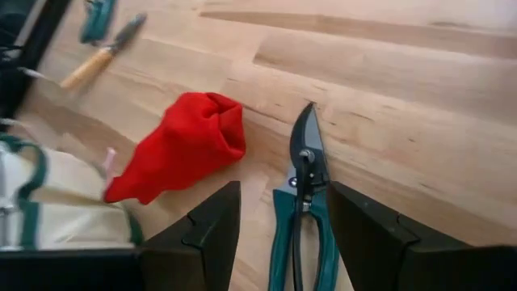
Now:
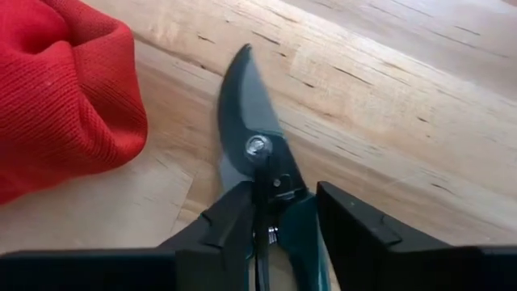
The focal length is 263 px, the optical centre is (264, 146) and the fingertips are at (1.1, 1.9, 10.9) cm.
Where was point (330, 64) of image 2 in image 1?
[347, 110]
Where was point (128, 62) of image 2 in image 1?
[239, 119]
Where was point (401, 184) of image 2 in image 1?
[394, 183]
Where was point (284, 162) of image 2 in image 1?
[319, 166]
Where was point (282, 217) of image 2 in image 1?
[314, 197]
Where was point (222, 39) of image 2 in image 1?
[288, 104]
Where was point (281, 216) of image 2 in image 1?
[313, 196]
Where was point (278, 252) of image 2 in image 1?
[308, 218]
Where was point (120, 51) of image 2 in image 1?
[235, 114]
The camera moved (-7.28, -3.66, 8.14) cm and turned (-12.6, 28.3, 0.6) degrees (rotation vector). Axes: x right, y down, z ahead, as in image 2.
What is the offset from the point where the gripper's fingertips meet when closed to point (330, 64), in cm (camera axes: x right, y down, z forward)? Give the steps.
Same point in image 1: (347, 110)
Lens distortion: small
Without the rotation = (347, 110) rotated by (12.6, -28.3, -0.6) degrees = (214, 49)
Disparity in x = 214 - 330 = -116 px
Pixels from centre = 214 - 264 = -50 px
Depth = (focal length × move right - pixels from centre × move ahead) / disparity = (263 × (-7.28) - (-50) × 8.14) / (-116) = (-1914.64 - (-407)) / (-116) = -1507.64 / (-116) = 13.0 cm
Right of the camera = (x - centre x) × depth / focal length = (330 - 264) × 13.0 / 263 = 3.3 cm
Down from the camera = (y - centre y) × depth / focal length = (64 - 146) × 13.0 / 263 = -4.1 cm
Offset = (right, down, depth) - fingertips = (3.3, -4.1, 13.0) - (1.1, 1.9, 10.9) = (2.2, -6.0, 2.1) cm
Between the fingers? no
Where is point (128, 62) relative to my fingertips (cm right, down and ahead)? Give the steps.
Same point in image 1: (239, 119)
Lens distortion: small
Without the rotation = (239, 119) rotated by (12.6, -28.3, -0.6) degrees = (81, 46)
Disparity in x = 81 - 128 = -47 px
Pixels from centre = 81 - 264 = -183 px
Depth = (focal length × move right - pixels from centre × move ahead) / disparity = (263 × (-7.28) - (-183) × 8.14) / (-47) = (-1914.64 - (-1489.62)) / (-47) = -425.02 / (-47) = 9.0 cm
Right of the camera = (x - centre x) × depth / focal length = (128 - 264) × 9.0 / 263 = -4.7 cm
Down from the camera = (y - centre y) × depth / focal length = (62 - 146) × 9.0 / 263 = -2.9 cm
Offset = (right, down, depth) - fingertips = (-4.7, -2.9, 9.0) - (1.1, 1.9, 10.9) = (-5.8, -4.8, -1.9) cm
Between the fingers? no
